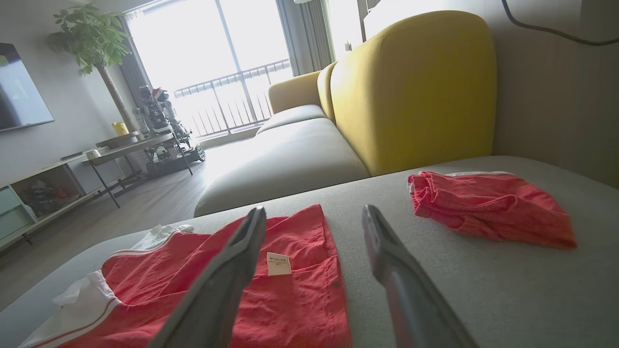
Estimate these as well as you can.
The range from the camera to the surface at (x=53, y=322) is 0.312 m.
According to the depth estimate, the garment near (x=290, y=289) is 0.263 m from the camera.
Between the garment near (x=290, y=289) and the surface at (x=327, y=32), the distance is 3.227 m.
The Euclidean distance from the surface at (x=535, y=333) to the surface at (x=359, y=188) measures 0.313 m.
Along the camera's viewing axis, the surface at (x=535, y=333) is 0.181 m out.
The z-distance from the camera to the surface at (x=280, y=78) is 3.292 m.
